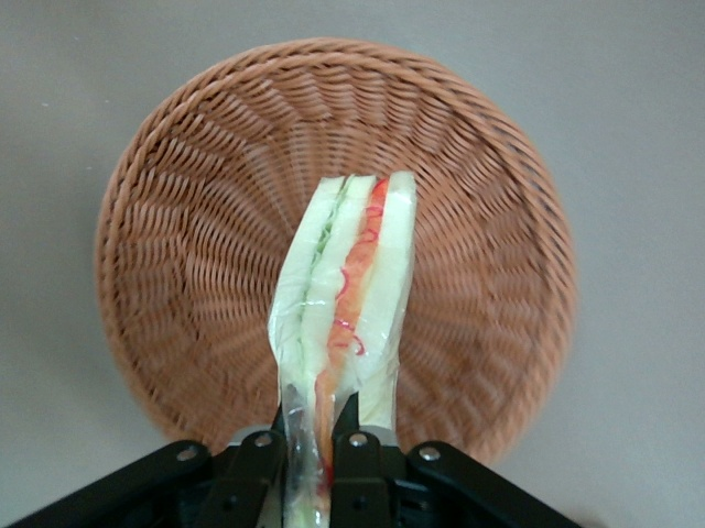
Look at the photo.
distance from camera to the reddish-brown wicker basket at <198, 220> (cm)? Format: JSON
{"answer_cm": 30.1}
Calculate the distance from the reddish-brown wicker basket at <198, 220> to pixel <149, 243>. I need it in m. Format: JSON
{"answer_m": 0.036}
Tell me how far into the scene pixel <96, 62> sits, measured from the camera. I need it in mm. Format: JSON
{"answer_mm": 298}
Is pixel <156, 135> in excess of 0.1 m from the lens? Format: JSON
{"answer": true}
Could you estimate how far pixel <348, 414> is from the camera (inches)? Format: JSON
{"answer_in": 5.3}
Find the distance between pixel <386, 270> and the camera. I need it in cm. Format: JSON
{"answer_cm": 17.6}
